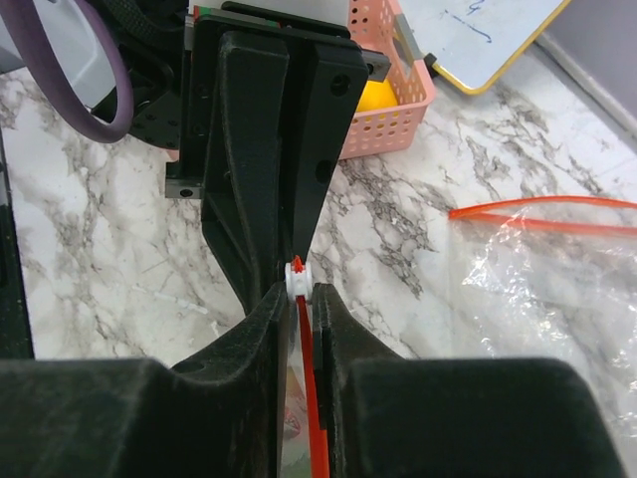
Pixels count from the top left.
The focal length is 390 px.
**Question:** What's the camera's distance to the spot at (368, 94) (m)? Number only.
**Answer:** 0.452

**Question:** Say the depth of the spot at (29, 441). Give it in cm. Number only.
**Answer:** 3.0

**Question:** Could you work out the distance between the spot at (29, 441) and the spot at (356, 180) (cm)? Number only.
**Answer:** 44.6

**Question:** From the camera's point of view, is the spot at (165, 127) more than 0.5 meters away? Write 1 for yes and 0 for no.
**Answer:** 0

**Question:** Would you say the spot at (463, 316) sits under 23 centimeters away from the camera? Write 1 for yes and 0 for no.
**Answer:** 0

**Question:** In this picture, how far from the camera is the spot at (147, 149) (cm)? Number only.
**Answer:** 49.5

